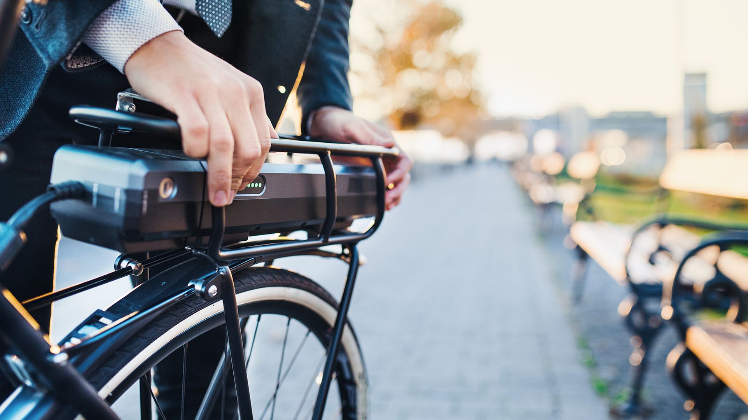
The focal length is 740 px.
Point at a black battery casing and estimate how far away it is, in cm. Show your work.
Pixel: (185, 201)
Edges: (52, 203), (375, 201)
Apparent size = √((375 - 52)² + (203 - 201)²) = 323 px
Real size ≈ 27.2 cm
Depth = focal length · real size / apparent size = 740 · 27.2 / 323 = 62.3 cm
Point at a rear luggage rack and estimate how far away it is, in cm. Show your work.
Pixel: (278, 145)
Edges: (72, 115), (380, 223)
Apparent size = √((380 - 72)² + (223 - 115)²) = 326 px
Real size ≈ 31.2 cm
Depth = focal length · real size / apparent size = 740 · 31.2 / 326 = 70.8 cm
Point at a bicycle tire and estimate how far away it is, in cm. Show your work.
Pixel: (247, 301)
Edges: (90, 375), (350, 326)
Apparent size = √((350 - 90)² + (375 - 326)²) = 265 px
Real size ≈ 28.2 cm
Depth = focal length · real size / apparent size = 740 · 28.2 / 265 = 78.7 cm
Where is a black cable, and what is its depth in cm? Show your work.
Pixel: (44, 200)
Edges: (7, 223), (79, 182)
Apparent size = √((79 - 7)² + (223 - 182)²) = 83 px
Real size ≈ 6.5 cm
Depth = focal length · real size / apparent size = 740 · 6.5 / 83 = 58.0 cm
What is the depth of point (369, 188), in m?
0.864
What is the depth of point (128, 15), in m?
0.604
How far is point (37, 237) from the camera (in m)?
0.782
